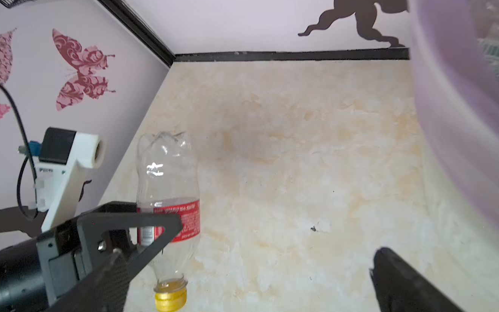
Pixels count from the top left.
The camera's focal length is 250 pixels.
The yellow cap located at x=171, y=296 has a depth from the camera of 0.221m.
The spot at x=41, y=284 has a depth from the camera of 0.223m.
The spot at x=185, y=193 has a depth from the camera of 0.259m.
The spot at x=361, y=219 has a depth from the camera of 0.364m.
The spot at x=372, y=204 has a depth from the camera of 0.363m.
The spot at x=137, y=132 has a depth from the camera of 0.703m.
